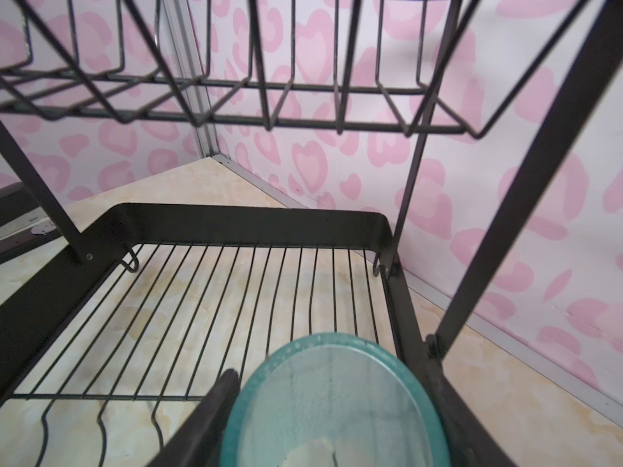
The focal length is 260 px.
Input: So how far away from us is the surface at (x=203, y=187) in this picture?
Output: 438 millimetres.
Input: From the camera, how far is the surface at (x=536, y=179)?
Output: 70 millimetres.
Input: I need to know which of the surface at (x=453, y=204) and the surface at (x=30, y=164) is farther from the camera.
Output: The surface at (x=453, y=204).
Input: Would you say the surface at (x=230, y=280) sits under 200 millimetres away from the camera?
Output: No.
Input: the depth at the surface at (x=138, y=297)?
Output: 265 millimetres.
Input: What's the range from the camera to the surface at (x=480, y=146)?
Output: 215 millimetres.
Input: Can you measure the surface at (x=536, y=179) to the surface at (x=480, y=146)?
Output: 175 millimetres.
